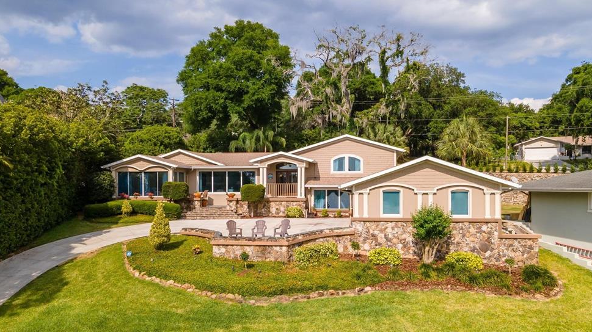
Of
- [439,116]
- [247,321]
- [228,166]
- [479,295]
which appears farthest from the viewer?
[439,116]

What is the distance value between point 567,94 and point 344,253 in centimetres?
3260

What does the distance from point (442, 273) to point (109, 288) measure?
12.0 meters

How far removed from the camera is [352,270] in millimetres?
13736

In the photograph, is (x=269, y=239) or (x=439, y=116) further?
(x=439, y=116)

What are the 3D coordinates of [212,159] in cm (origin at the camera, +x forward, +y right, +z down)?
(2658, -625, -49)

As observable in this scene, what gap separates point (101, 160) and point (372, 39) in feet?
91.7

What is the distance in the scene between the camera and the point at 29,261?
46.4ft

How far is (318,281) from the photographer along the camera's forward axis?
41.3 ft

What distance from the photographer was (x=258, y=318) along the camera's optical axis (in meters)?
10.4

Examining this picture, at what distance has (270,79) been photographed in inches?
1405

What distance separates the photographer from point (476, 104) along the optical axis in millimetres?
47194

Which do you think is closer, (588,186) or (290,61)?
(588,186)

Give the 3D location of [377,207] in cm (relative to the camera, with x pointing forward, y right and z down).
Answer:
(1572, 362, 182)

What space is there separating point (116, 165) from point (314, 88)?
20.9 metres

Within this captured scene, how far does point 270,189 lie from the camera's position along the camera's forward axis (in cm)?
2428

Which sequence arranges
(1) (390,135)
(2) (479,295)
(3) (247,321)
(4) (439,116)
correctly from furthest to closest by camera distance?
1. (4) (439,116)
2. (1) (390,135)
3. (2) (479,295)
4. (3) (247,321)

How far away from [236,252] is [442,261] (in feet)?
28.3

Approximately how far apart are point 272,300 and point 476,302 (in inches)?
264

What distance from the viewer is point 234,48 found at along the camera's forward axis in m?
36.7

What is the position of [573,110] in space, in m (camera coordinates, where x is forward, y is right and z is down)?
(34.85, 27.10, -5.40)

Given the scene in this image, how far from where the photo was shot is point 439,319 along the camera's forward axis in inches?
419

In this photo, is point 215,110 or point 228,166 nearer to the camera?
point 228,166
